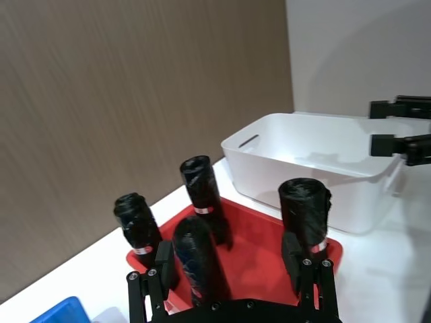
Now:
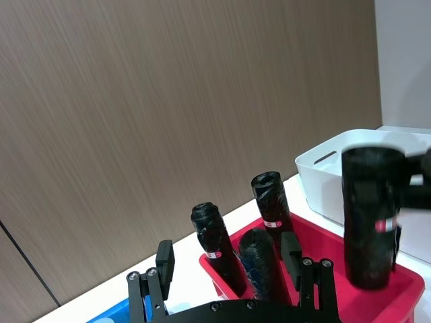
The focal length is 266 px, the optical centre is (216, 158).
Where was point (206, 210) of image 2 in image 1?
[131, 202]
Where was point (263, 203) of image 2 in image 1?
[194, 189]
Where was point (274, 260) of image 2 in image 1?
[211, 248]
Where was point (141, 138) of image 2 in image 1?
[45, 124]
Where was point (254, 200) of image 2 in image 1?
[183, 186]
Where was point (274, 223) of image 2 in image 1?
[205, 209]
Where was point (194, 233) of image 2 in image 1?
[119, 228]
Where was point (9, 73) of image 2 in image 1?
out of view
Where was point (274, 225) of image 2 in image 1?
[205, 211]
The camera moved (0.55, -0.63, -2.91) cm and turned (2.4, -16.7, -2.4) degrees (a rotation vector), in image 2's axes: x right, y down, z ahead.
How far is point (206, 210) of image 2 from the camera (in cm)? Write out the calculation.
In image 1: (131, 202)
Lens distortion: small
Corrected for the turn = (131, 202) rotated by (-2.4, 16.7, 2.4) degrees = (209, 209)
Disparity in x = 209 - 206 = 3 px, too small to triangulate
Depth by eye ≈ 37.2 cm
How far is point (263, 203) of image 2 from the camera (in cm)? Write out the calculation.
In image 1: (194, 189)
Lens distortion: small
Corrected for the turn = (194, 189) rotated by (-2.4, 16.7, 2.4) degrees = (271, 202)
Disparity in x = 271 - 263 = 8 px, too small to triangulate
Depth by eye ≈ 39.1 cm
